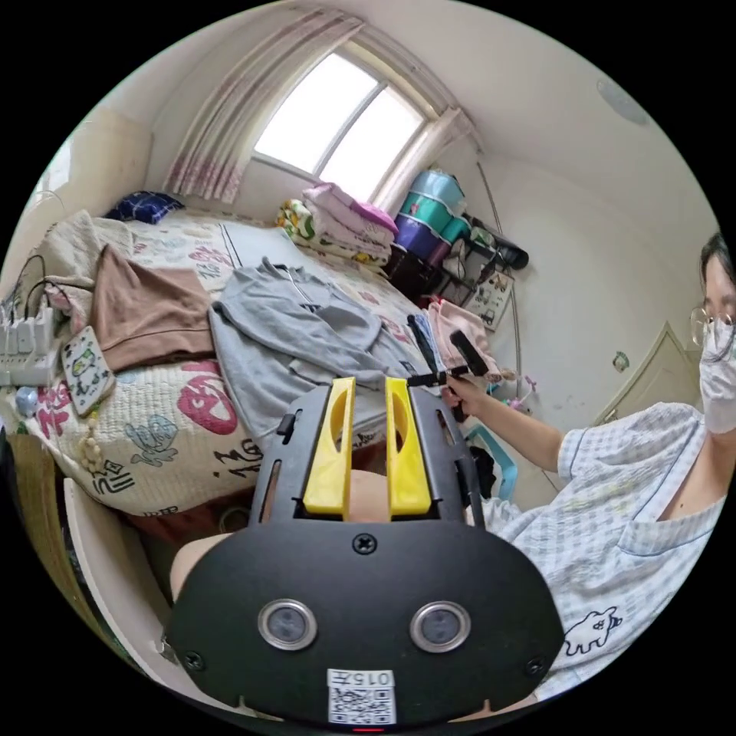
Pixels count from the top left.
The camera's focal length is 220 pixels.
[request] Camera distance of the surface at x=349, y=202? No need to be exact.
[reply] 159 centimeters.
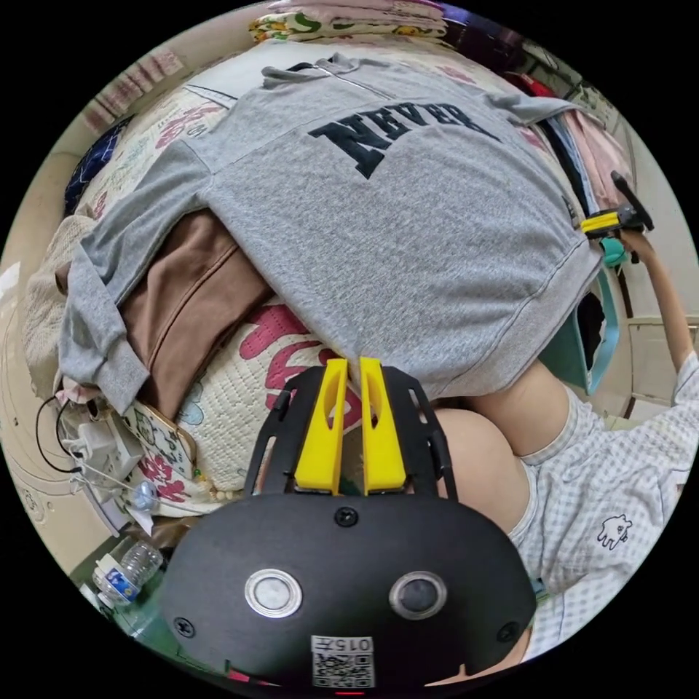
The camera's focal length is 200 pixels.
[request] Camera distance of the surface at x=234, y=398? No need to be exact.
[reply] 24 centimeters.
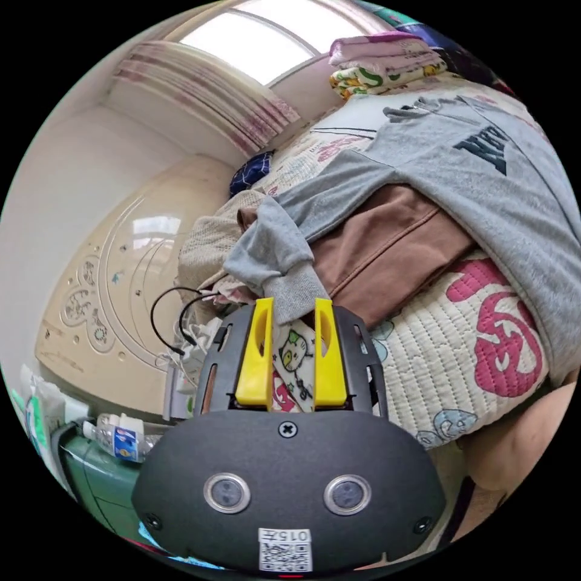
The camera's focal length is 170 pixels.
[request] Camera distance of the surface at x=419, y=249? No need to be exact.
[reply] 21 centimeters.
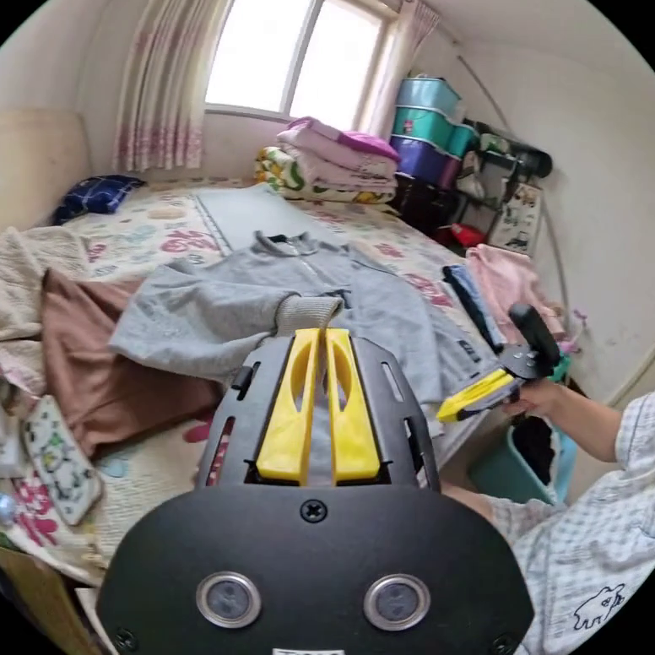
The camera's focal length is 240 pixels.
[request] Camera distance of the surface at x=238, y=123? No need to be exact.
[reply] 164 centimeters.
